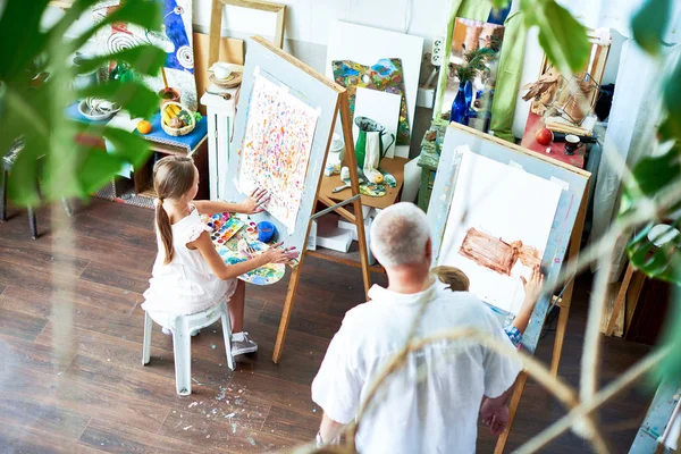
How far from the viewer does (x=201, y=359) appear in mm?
3186

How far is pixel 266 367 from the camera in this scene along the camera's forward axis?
317 centimetres

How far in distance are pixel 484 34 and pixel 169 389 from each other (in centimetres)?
201

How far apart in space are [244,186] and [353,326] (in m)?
1.43

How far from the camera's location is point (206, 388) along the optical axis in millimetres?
3062

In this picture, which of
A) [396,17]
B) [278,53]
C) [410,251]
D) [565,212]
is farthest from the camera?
[396,17]

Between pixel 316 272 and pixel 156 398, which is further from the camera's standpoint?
pixel 316 272

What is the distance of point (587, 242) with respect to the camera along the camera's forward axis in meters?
3.62

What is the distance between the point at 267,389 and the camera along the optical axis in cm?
308

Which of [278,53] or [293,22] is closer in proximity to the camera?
[278,53]

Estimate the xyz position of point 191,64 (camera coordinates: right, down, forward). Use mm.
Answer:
(-760, -830, 3797)

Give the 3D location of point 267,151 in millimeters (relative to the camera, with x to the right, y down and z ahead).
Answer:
(-291, -300, 2963)

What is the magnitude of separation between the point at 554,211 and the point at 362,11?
156 centimetres

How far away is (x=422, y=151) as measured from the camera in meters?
3.29

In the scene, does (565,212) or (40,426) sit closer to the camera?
(565,212)

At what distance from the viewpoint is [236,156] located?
312 centimetres

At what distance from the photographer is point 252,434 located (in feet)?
9.53

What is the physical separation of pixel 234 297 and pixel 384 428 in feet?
4.33

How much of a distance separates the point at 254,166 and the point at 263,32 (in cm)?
94

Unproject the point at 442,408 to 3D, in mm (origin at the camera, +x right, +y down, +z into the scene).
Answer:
(253, 451, 1856)

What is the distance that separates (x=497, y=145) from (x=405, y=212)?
0.81 meters

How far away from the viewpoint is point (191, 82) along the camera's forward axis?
12.7 ft

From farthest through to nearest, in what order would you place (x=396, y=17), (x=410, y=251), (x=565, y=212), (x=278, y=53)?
1. (x=396, y=17)
2. (x=278, y=53)
3. (x=565, y=212)
4. (x=410, y=251)
